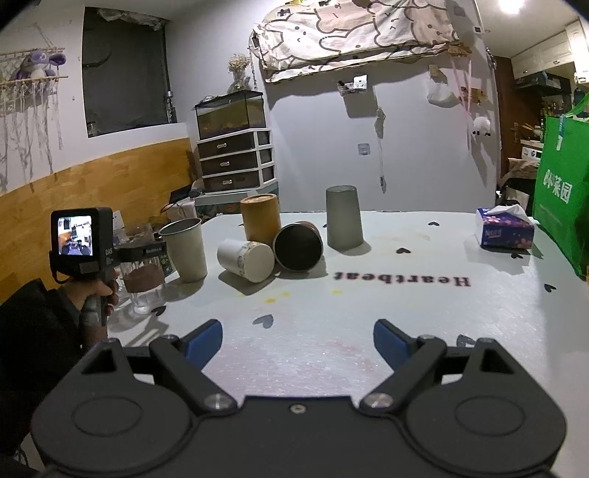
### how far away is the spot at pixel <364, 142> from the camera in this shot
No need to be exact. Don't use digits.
One thousand one hundred ninety-nine millimetres.

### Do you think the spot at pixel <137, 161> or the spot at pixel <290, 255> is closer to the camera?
The spot at pixel <290, 255>.

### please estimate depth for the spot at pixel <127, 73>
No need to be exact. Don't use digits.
One thousand thirty millimetres.

